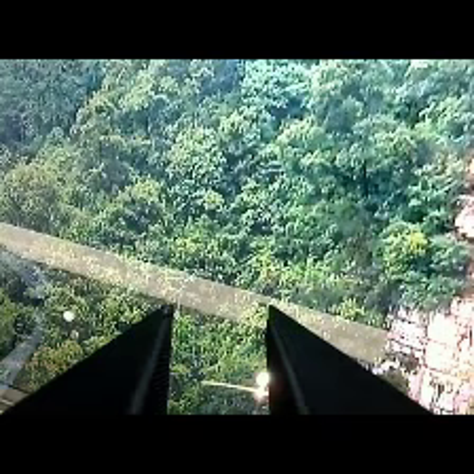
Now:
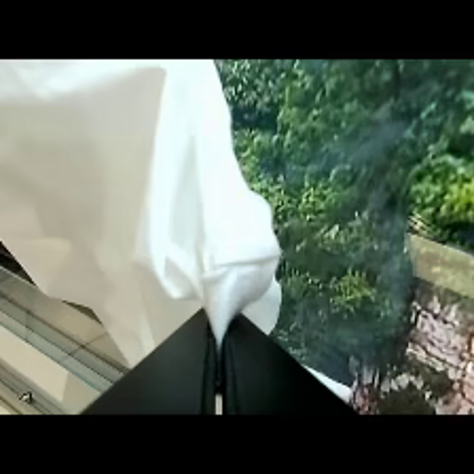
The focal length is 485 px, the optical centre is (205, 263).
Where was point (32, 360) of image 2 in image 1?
out of view
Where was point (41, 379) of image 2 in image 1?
out of view
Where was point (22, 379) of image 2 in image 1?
out of view
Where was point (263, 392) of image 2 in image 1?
on the gripper
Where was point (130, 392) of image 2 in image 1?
on the gripper
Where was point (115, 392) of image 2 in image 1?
on the gripper
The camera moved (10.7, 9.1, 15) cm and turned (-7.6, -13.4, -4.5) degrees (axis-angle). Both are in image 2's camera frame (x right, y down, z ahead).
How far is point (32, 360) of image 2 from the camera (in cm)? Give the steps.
In image 1: out of view, so can't triangulate
Depth by eye ≈ 41.6 cm
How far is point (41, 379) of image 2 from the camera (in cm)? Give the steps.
In image 1: out of view, so can't triangulate
Depth by eye ≈ 41.9 cm
